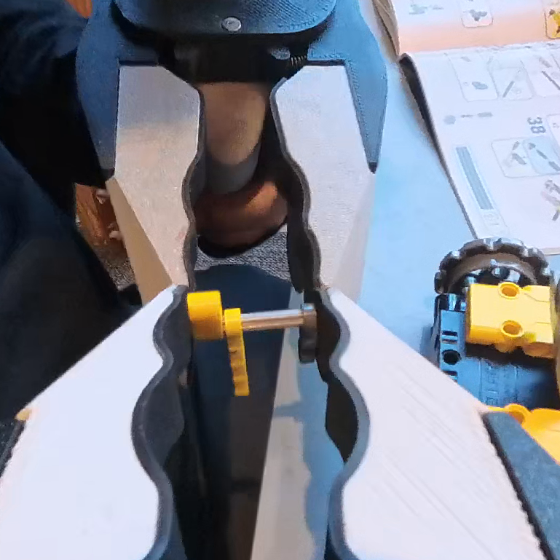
Depth estimate for the spot at <150, 212>, please.
(A) 9.2 centimeters (B) 16.4 centimeters
Answer: B
What's the depth of the spot at <84, 304> in this frame?
(A) 50.9 centimeters (B) 24.9 centimeters (C) 72.7 centimeters (D) 35.6 centimeters
Answer: B
From the camera, how far is the spot at <226, 442>?
(A) 11.5 centimeters (B) 20.2 centimeters (C) 6.6 centimeters
Answer: B
Depth of the spot at <496, 170> from the viewer?
(A) 63.5 centimeters (B) 30.5 centimeters
Answer: B
I'm checking: the spot at <251, 231> further than 10 centimeters from the camera?
(A) No (B) Yes
Answer: B
how far between the spot at <496, 170> and the spot at <84, 304>
(A) 20.9 centimeters (B) 12.4 centimeters (C) 35.1 centimeters (D) 7.4 centimeters
Answer: A
